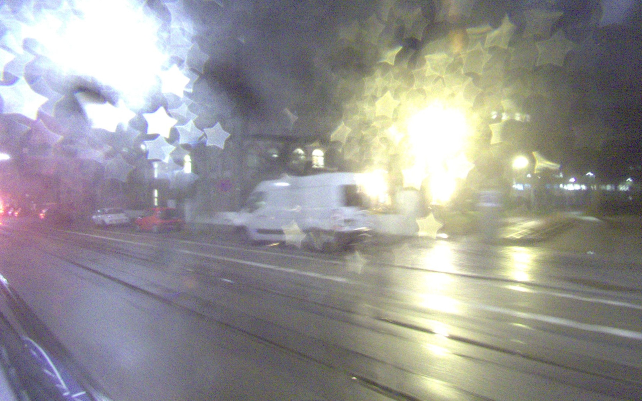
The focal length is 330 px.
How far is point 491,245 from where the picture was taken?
11.3m

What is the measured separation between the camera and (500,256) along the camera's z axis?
922 centimetres

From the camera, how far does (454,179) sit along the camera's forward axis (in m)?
55.6

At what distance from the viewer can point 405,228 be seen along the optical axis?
13.6m

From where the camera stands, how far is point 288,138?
33.3 metres

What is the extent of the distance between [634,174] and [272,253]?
1733 inches

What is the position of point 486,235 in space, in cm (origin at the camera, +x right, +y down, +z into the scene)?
(684, 139, 1340)

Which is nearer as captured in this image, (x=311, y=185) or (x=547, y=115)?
(x=311, y=185)

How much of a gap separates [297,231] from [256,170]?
22404mm

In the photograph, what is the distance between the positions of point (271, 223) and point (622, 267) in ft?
31.3

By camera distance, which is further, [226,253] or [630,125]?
[630,125]

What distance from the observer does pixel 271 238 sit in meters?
11.8

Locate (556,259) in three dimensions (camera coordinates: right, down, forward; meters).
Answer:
(6.24, 1.50, 8.65)

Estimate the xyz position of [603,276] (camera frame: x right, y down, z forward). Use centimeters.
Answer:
(618, 162, 717)

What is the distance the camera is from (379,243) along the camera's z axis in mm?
10551

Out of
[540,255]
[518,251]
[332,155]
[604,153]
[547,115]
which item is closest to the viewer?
[540,255]

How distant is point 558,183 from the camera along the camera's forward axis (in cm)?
4499

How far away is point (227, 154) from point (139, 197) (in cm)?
2739

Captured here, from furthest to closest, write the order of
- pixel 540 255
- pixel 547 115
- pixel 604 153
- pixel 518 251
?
pixel 604 153 > pixel 547 115 > pixel 518 251 > pixel 540 255

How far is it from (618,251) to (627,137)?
30.9 metres

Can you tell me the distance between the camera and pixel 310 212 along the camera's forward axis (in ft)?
34.9

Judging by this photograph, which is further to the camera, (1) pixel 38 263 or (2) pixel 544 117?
(2) pixel 544 117

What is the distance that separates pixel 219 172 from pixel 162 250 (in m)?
22.9
